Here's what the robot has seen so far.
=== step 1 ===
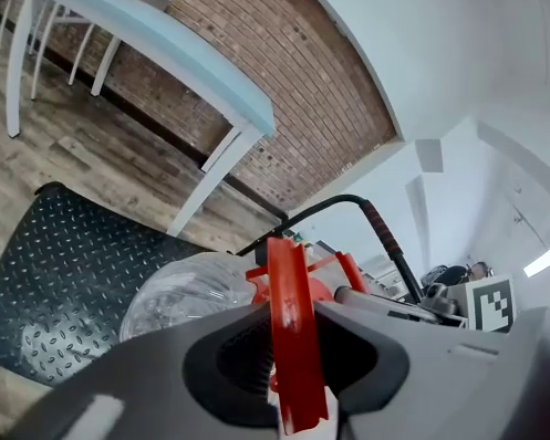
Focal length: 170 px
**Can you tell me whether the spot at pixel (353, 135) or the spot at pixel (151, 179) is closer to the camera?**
spot at pixel (151, 179)

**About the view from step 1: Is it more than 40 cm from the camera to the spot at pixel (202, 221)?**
yes

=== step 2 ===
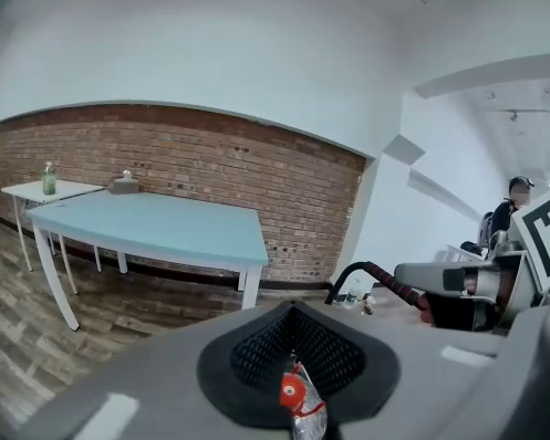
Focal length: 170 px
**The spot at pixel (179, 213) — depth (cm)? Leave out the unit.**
85

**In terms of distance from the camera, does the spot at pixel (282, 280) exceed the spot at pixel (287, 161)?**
yes

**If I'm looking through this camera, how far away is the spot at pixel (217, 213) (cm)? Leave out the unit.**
99

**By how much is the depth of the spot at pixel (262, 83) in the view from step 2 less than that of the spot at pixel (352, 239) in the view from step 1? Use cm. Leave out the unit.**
117

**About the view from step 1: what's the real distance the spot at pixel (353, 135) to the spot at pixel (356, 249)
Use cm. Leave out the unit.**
174

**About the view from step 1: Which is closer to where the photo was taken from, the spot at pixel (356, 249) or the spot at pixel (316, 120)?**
spot at pixel (316, 120)

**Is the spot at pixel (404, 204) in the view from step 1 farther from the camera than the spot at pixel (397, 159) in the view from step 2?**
yes

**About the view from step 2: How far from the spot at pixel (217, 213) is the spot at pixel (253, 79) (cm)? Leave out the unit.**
93

